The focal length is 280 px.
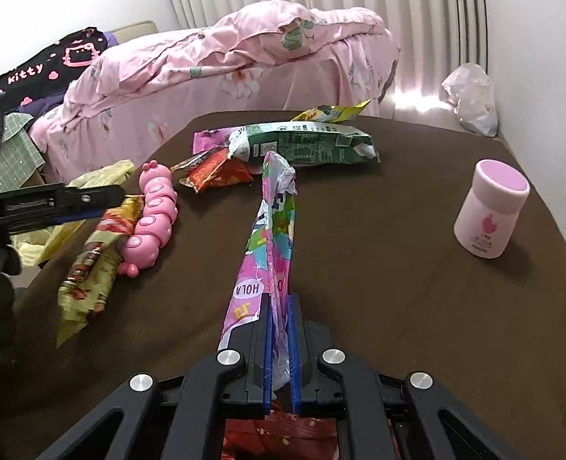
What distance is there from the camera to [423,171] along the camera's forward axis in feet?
0.954

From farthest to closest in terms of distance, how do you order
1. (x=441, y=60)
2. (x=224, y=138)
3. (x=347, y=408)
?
(x=441, y=60), (x=224, y=138), (x=347, y=408)

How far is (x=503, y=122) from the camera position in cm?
120.1

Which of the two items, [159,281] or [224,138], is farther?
[224,138]

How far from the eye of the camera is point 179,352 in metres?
0.157

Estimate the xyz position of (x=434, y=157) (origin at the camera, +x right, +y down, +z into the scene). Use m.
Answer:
(0.193, -0.092, 0.315)

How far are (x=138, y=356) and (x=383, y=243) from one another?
0.651 ft

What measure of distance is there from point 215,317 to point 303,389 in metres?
0.119

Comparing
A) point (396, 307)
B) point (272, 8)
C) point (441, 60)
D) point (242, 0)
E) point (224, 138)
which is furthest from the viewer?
point (242, 0)

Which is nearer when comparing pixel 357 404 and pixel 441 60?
pixel 357 404

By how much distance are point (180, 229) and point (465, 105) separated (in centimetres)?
176.4

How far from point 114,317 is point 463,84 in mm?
1900

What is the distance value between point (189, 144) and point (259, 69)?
226 millimetres

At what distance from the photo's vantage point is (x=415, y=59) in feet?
5.488

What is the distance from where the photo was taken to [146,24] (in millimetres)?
1864

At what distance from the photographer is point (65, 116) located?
34.73 inches

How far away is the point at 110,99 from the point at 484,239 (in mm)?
973

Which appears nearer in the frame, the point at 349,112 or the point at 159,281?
the point at 159,281

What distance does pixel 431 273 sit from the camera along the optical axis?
0.614 ft

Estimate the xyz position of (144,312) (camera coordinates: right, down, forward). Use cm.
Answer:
(-10.0, 5.9, 18.1)

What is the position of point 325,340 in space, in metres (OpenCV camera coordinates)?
(0.014, 0.037, 0.088)

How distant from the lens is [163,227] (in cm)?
22.2

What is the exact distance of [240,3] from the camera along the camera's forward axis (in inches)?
73.43
